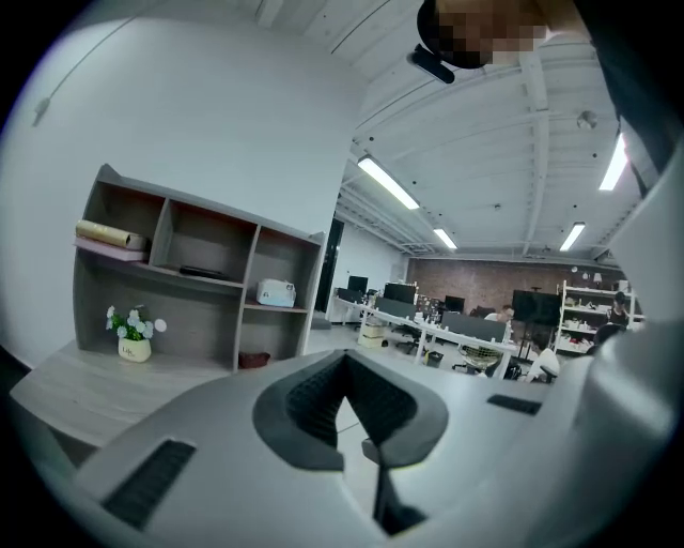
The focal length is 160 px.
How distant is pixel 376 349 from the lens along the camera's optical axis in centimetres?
285.8

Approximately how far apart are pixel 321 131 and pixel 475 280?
5021mm

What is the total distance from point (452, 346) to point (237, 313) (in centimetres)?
474.0

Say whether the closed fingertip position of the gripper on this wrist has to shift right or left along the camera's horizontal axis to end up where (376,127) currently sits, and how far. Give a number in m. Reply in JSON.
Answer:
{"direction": "right", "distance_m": 0.377}

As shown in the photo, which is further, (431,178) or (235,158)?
(431,178)

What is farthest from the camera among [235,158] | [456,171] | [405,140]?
[456,171]

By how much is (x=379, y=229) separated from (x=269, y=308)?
4287 millimetres

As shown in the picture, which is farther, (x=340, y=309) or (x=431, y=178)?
(x=340, y=309)

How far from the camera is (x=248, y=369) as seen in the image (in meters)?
0.517

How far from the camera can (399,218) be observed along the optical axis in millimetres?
3527

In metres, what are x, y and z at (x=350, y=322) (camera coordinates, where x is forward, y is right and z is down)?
(4.265, 0.210, 1.321)

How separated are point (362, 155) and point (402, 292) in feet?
7.005

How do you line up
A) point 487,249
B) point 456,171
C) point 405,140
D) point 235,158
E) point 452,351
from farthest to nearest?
point 487,249 > point 452,351 > point 456,171 > point 405,140 > point 235,158

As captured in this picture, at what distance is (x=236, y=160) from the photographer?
48.7 centimetres

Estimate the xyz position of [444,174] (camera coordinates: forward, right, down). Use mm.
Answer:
(1854, 1443, -1407)

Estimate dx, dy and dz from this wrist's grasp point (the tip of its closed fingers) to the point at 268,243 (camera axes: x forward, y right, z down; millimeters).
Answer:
(507, -307, -178)

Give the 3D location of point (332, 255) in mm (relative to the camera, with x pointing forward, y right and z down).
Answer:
(3937, -230, -464)

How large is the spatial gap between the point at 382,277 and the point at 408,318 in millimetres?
2711

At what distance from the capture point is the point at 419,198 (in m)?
2.599

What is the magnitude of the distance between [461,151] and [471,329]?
2.131 m

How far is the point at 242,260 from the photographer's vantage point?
55.7cm

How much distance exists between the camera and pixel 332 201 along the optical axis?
2.589 ft

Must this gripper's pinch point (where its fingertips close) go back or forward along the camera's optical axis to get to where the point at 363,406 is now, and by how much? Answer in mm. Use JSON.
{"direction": "back", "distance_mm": 27}

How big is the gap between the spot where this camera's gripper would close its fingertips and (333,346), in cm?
285.0

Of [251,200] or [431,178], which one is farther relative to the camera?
[431,178]

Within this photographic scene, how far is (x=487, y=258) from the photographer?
3.570 metres

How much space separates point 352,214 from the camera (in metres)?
3.771
